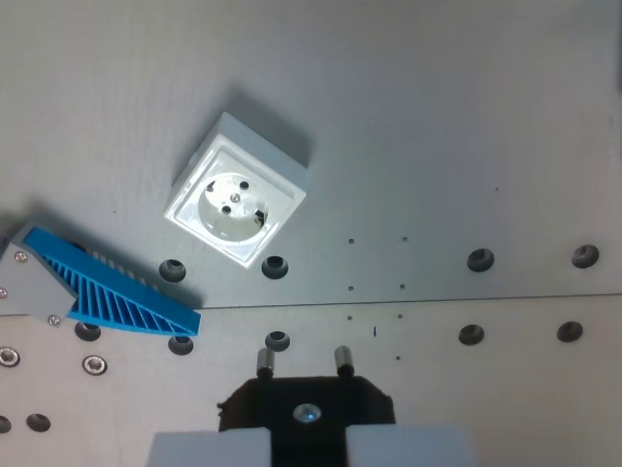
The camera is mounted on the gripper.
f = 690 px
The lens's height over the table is 39.8 cm.
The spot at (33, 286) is 3.8 cm above the table.
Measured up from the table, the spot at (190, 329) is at 3.1 cm.
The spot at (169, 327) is 2.8 cm above the table.
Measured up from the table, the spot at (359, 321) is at 0.0 cm.
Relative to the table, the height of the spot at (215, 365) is 0.0 cm.
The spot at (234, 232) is 4.3 cm above the table.
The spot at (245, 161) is 4.7 cm above the table.
